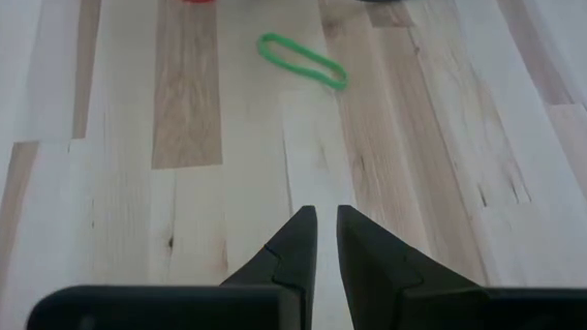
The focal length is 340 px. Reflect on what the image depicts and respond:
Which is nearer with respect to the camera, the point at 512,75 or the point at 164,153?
the point at 164,153

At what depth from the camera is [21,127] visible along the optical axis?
22.1cm

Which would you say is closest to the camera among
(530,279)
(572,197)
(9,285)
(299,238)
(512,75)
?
(299,238)

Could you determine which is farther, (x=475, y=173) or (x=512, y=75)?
(x=512, y=75)

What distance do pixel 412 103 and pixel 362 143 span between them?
0.185 feet

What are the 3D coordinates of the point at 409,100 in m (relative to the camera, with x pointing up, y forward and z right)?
(0.050, 0.262, 0.091)

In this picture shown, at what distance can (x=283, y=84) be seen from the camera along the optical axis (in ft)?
0.839

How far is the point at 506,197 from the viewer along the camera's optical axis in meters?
0.241

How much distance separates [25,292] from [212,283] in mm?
103

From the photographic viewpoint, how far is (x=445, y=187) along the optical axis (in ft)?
0.783

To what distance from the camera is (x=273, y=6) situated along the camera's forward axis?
11.12 inches

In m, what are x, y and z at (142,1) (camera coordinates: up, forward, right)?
(0.133, 0.270, -0.123)

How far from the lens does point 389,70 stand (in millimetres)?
271

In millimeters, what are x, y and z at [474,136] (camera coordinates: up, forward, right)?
(22, 257, 140)

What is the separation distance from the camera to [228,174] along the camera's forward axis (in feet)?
0.740

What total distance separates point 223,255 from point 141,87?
135mm

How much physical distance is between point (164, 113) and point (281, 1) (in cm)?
14.0

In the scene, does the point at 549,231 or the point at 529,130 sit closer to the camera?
the point at 549,231

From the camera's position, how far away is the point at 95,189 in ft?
0.696

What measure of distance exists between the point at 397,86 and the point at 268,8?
0.412ft

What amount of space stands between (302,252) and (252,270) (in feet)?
0.041

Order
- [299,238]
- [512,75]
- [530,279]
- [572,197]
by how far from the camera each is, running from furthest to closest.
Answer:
1. [512,75]
2. [572,197]
3. [530,279]
4. [299,238]

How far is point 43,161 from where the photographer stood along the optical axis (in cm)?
21.5
